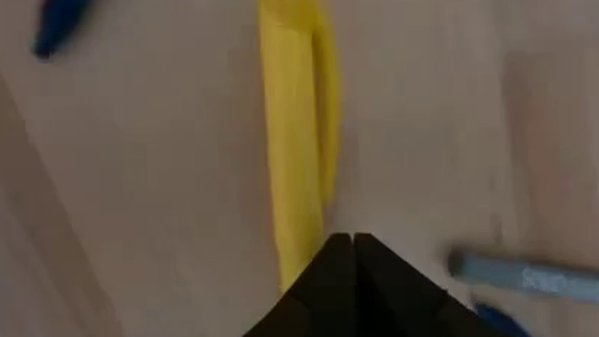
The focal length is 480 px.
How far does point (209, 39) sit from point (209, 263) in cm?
5.3

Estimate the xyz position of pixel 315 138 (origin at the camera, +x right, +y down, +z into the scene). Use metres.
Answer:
(0.004, -0.007, 0.109)

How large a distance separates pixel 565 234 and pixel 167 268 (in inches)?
4.14

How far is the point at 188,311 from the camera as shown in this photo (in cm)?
12.0

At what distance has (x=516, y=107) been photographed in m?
0.12

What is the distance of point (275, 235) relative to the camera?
113 mm

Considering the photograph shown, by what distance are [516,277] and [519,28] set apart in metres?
0.06

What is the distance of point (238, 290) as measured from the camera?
4.71 inches

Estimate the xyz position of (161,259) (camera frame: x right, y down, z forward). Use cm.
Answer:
(-3.3, 2.2, 11.6)

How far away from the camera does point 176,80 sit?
0.11 meters

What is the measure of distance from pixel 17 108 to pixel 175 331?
0.208 feet

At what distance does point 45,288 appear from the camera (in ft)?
0.37

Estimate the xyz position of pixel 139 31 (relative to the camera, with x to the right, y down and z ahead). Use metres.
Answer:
(-0.034, -0.029, 0.104)

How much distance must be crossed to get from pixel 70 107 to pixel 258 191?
45 mm

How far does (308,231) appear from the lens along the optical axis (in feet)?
0.36

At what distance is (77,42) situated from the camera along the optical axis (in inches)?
4.05

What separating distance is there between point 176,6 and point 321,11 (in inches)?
1.23

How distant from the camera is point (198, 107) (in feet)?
0.36
